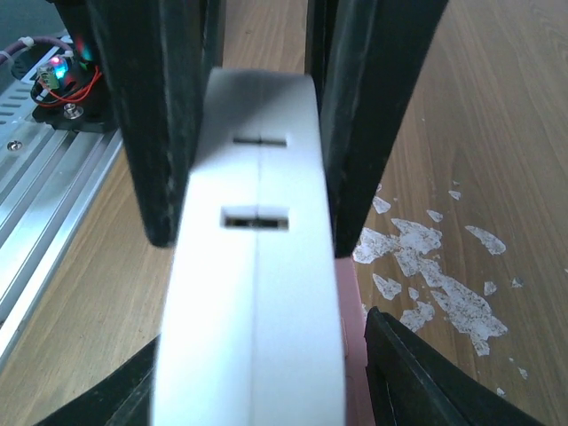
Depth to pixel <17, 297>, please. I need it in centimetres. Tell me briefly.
20.0 cm or so.
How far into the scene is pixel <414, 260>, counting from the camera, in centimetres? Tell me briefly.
Roughly 21.8 cm.
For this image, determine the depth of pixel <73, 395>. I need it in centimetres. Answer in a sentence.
It's about 17.1 cm away.
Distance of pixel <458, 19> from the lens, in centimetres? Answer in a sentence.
The camera is 40.7 cm from pixel <458, 19>.
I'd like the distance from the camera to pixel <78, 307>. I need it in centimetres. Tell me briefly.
Estimated at 19.7 cm.
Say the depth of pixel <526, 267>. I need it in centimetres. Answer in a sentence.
It's roughly 21.6 cm from the lens.
